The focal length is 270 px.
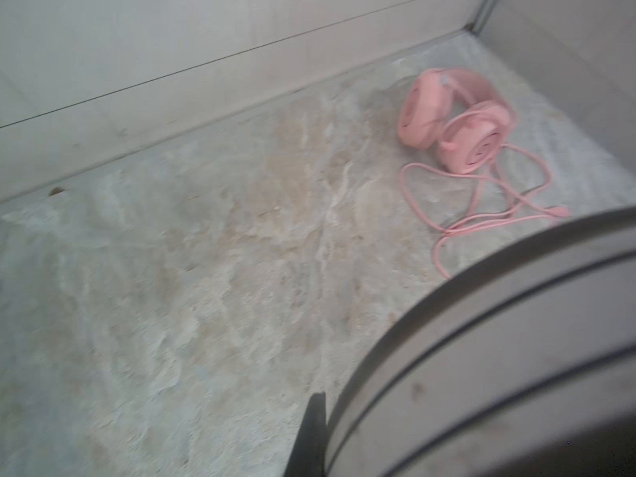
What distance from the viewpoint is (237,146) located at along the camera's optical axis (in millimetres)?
441

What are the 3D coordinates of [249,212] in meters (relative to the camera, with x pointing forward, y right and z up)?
(0.391, -0.099, 0.034)

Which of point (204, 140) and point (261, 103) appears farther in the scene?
point (261, 103)

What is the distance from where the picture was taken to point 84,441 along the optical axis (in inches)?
10.50

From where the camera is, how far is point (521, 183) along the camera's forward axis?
1.482 feet

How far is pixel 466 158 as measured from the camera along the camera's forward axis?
0.399 metres

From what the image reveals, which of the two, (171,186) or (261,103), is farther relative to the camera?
(261,103)

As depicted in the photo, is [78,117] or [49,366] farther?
[78,117]

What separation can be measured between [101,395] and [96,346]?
5.1 cm

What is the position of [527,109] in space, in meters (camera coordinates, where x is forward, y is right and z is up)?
(0.532, 0.418, 0.239)

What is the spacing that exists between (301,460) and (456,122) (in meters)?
0.424

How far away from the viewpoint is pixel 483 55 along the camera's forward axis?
0.597 metres

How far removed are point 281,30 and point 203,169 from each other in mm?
240

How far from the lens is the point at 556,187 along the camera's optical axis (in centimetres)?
45.2

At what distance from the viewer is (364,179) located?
430 mm

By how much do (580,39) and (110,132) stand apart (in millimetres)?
851

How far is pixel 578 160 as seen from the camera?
0.484 meters
